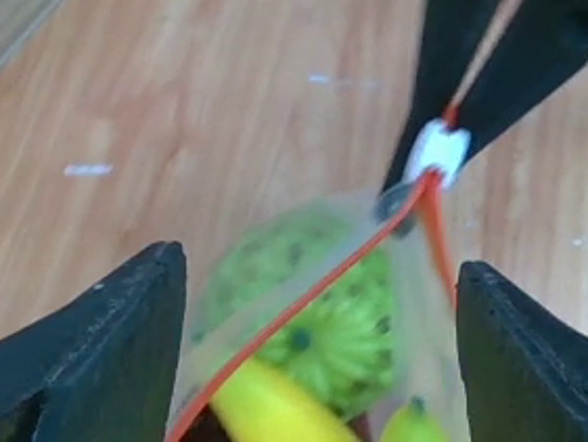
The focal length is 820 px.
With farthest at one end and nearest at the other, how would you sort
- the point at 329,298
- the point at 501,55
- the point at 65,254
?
the point at 65,254 > the point at 329,298 > the point at 501,55

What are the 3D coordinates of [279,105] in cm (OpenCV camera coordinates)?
(-0.8, -6.8, 47.8)

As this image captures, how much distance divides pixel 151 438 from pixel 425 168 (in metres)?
0.09

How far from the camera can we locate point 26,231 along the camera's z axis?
45.5 cm

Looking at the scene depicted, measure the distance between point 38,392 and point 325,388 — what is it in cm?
20.6

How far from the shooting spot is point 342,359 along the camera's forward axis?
0.28 meters

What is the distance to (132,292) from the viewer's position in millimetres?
119

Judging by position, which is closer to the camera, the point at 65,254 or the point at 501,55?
the point at 501,55

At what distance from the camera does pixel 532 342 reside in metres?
0.10

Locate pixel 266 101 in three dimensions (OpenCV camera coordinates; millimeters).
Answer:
(-16, -71, 479)

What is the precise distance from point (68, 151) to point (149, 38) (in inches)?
3.41

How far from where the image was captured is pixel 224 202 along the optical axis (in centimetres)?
45.7

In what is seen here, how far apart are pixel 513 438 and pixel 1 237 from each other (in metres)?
0.40

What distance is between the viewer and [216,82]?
0.48 metres

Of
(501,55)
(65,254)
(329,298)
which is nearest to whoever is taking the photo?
(501,55)

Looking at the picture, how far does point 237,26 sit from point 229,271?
0.842 feet

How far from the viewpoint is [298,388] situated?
0.27 meters

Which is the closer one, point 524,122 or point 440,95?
point 440,95

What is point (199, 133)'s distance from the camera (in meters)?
0.47

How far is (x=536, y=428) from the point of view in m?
0.09

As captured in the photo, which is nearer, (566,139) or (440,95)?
(440,95)

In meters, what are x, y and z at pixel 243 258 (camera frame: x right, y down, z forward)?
(-0.017, 0.012, 0.282)

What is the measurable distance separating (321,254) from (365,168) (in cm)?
20.2
